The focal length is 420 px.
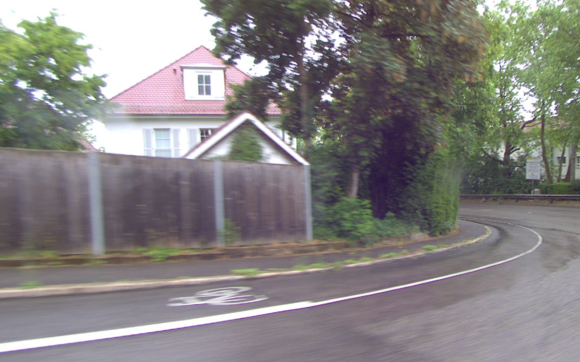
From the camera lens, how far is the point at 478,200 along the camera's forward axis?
41096mm

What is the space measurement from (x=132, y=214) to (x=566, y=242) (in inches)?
491

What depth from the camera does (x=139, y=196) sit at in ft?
27.4

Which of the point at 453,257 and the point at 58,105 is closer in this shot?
the point at 453,257

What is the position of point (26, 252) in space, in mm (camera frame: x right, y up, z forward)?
(-4419, -1162, 7550)

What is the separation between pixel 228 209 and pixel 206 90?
1611 cm

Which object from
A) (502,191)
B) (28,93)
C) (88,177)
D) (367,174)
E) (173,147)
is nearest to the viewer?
(88,177)

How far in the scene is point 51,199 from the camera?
777cm

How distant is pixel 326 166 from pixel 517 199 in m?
30.9

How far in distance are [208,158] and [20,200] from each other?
12.9ft

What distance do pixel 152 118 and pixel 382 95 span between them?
1558cm

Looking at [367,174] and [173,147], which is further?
[173,147]

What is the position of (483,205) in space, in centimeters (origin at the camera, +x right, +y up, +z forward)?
(1666, -202, 3520)

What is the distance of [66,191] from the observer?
782 centimetres

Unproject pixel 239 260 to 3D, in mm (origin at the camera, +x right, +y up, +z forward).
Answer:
(-988, -1511, 8541)

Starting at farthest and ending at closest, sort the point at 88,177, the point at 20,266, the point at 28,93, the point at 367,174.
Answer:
1. the point at 28,93
2. the point at 367,174
3. the point at 88,177
4. the point at 20,266

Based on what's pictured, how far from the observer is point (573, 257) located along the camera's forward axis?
31.9 feet

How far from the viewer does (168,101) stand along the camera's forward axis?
75.4 ft

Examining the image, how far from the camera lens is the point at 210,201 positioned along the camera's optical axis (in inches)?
354

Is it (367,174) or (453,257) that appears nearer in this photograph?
(453,257)

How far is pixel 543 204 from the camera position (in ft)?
103

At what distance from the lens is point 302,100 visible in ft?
37.3

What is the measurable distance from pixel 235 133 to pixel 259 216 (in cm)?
218
